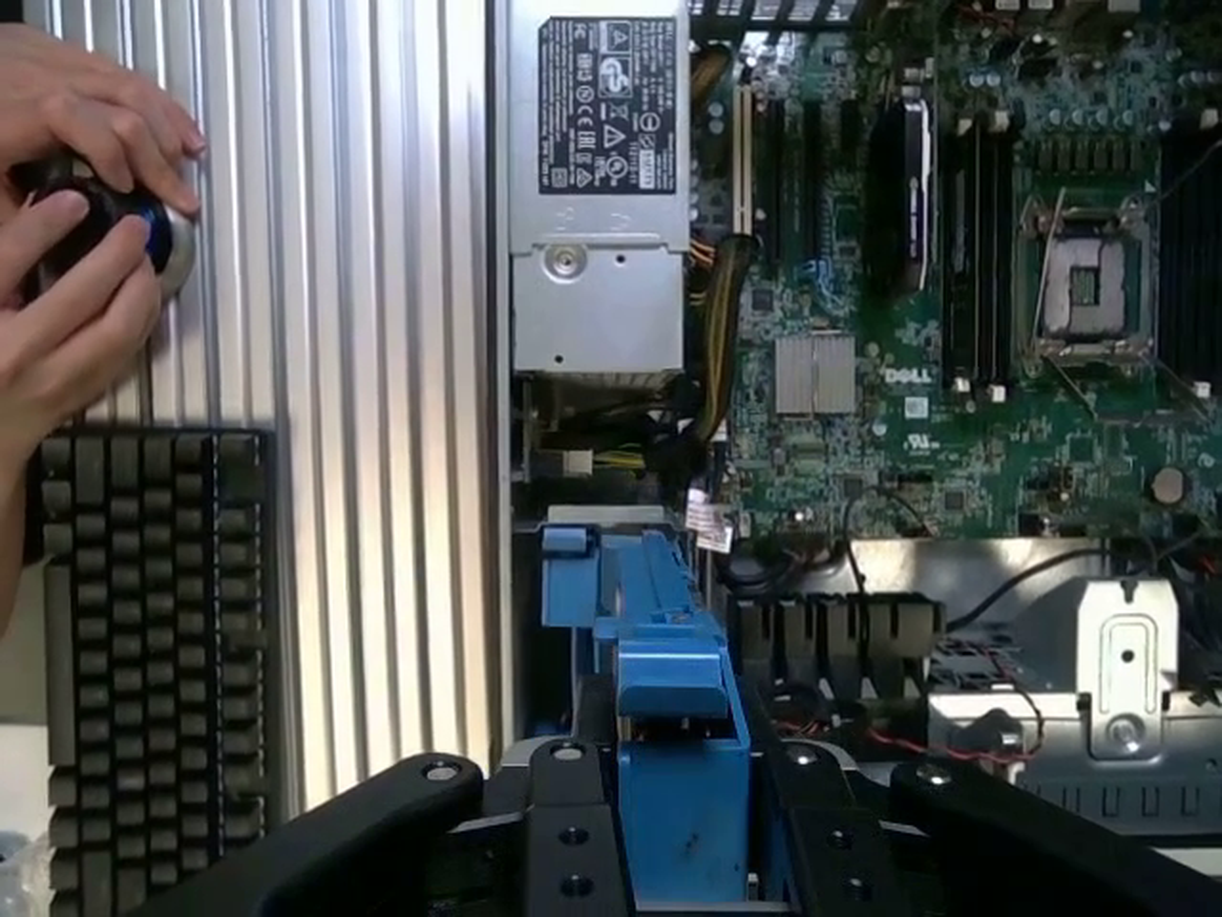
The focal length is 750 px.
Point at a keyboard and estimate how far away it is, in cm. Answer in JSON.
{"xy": [159, 524], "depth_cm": 41.2}
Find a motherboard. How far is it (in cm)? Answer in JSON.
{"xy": [978, 195], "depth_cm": 41.3}
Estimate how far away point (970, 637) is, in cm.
43.6
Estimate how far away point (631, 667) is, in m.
0.124
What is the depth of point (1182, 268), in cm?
42.0
